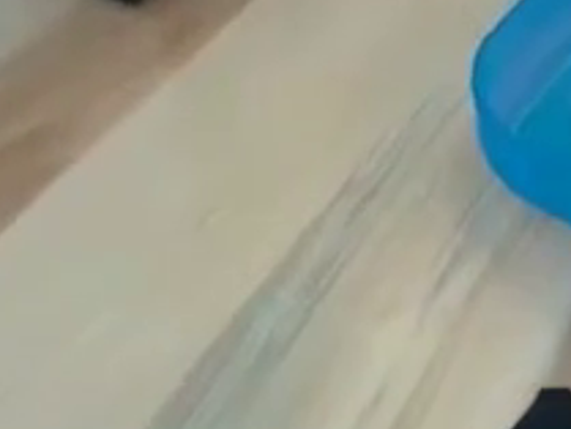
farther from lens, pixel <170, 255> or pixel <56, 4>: pixel <56, 4>
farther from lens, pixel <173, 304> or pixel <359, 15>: pixel <359, 15>
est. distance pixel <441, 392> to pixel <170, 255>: 5.6 cm
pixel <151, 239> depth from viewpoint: 17.5 cm
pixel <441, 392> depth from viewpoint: 15.3 cm
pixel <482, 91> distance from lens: 17.3 cm
